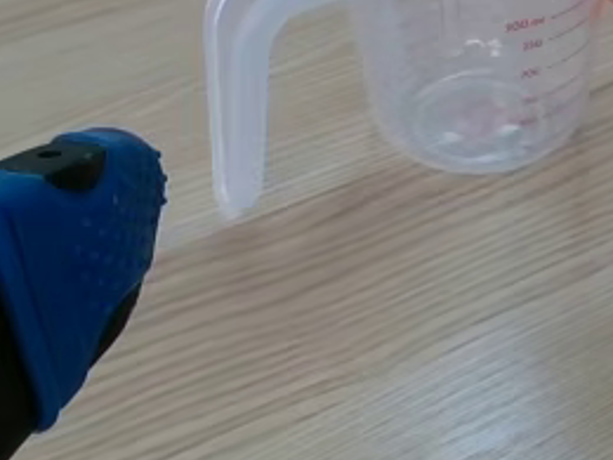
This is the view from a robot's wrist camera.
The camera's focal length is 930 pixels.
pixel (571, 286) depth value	27.7 cm
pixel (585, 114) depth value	33.4 cm
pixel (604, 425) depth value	24.1 cm
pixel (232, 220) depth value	32.0 cm
